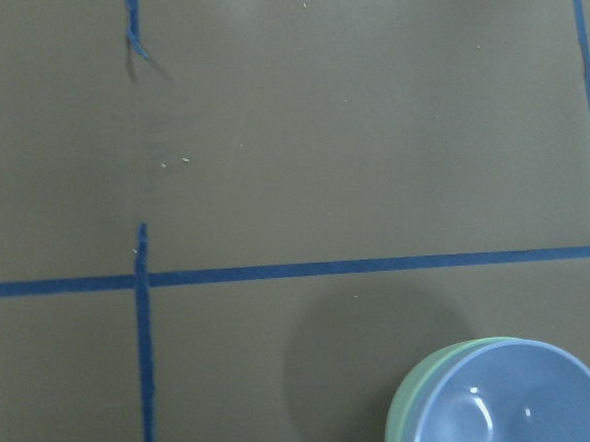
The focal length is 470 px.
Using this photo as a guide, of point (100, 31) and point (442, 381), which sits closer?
point (442, 381)

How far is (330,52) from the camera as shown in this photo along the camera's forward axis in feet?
1.239

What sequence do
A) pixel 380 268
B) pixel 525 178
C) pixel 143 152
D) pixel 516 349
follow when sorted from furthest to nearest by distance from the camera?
pixel 525 178 > pixel 380 268 > pixel 143 152 > pixel 516 349

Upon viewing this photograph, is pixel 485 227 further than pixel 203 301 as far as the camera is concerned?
Yes

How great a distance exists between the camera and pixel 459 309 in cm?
37.2

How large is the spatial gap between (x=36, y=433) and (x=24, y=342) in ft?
0.194

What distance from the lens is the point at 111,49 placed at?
34.4 centimetres

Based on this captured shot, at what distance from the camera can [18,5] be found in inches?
13.18

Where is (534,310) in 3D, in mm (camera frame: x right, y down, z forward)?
(196, 73, 385)

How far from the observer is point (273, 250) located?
1.149 feet

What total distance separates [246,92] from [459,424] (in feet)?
0.968

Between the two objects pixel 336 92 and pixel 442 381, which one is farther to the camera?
pixel 336 92

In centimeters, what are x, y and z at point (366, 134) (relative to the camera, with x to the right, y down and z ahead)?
(5.7, -6.9, 37.5)

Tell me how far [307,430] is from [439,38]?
33.1 cm

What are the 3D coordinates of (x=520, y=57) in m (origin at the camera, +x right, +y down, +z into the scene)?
(0.198, -0.144, 0.413)

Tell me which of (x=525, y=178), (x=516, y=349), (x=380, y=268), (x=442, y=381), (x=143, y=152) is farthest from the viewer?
(x=525, y=178)

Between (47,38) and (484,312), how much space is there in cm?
38.8

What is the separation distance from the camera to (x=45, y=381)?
31.1 centimetres

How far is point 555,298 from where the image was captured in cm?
39.0

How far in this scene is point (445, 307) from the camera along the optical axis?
37.0 cm

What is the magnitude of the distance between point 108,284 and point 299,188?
15.2cm

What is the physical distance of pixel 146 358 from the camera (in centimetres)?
32.4

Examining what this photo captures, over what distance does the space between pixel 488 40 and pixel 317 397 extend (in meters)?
0.331
